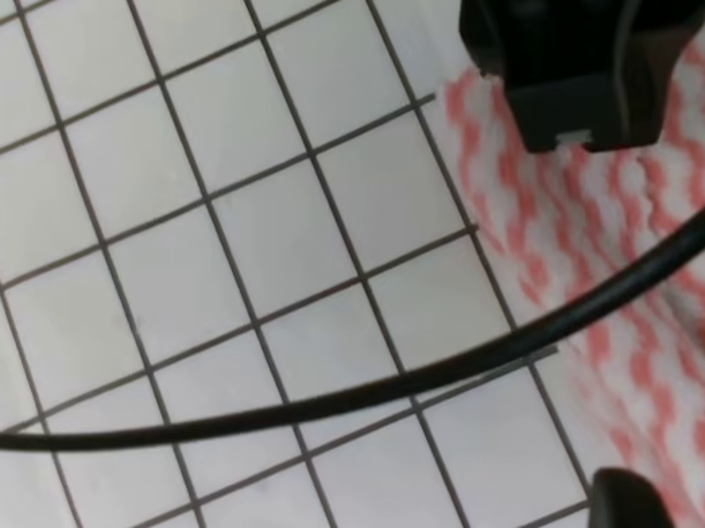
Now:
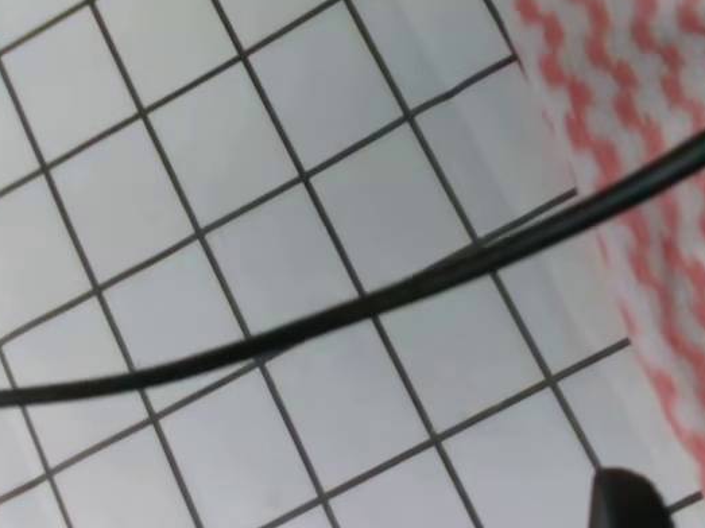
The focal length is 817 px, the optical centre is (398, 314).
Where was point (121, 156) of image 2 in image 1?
[138, 118]
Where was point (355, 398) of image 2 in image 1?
[344, 363]
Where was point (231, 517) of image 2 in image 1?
[217, 468]
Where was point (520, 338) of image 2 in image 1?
[504, 319]
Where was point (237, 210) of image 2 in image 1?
[246, 178]
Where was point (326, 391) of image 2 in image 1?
[318, 355]
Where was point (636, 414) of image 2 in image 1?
[605, 395]
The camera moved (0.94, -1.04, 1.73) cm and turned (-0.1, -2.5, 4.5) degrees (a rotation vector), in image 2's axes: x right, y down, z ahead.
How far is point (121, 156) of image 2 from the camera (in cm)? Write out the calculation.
Match in image 1: (138, 118)
Lens distortion: small
Corrected for the turn = (138, 118) rotated by (0.1, 2.5, -4.5) degrees = (162, 138)
Shift in x = 162 - 121 = 41 px
Pixels from centre = 162 - 398 = -236 px
Depth = (focal length * move right - pixels from centre * move ahead) / shift = (817 * 0.94 - (-236) * 1.73) / 41 = (767.98 - (-408.28)) / 41 = 1176.26 / 41 = 28.7 cm
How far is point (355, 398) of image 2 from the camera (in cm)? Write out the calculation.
Match in image 1: (344, 363)
Lens distortion: small
Corrected for the turn = (344, 363) rotated by (0.1, 2.5, -4.5) degrees = (384, 364)
Shift in y = 364 - 398 = -34 px
Pixels from centre = 364 - 314 = 50 px
Depth = (focal length * move down - pixels from centre * move ahead) / shift = (817 * (-1.04) - 50 * 1.73) / (-34) = (-849.68 - 86.5) / (-34) = -936.18 / (-34) = 27.5 cm
